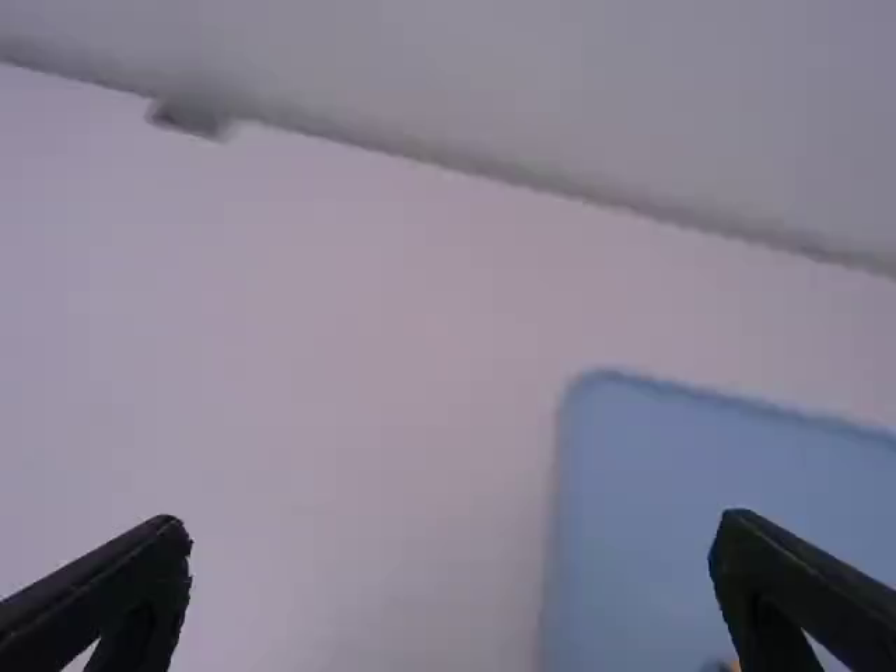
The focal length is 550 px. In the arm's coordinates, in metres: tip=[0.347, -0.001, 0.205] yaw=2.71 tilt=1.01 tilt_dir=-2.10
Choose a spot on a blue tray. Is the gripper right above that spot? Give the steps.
Blue tray: pixel (644, 518)
Going straight down, the gripper lands at: (392, 634)
Gap right in the image ≈ 0.159 m
Gap up in the image ≈ 0.066 m
Image right, in the arm's axes = (cos(yaw), sin(yaw)) = (cos(2.71), sin(2.71)) = (-0.908, 0.418)
Image up, in the arm's axes = (-sin(yaw), cos(yaw)) = (-0.418, -0.908)
Move = gap right · image right + gap up · image up = 0.159 · (-0.908, 0.418) + 0.066 · (-0.418, -0.908) = (-0.172, 0.007) m
Goal = tip + move = (0.347, -0.001) + (-0.172, 0.007) = (0.175, 0.006) m
Length of the move = √((-0.172)² + 0.007²) = 0.172 m
Lined up (within 0.02 m)? 0.172 ≥ 0.02, so no
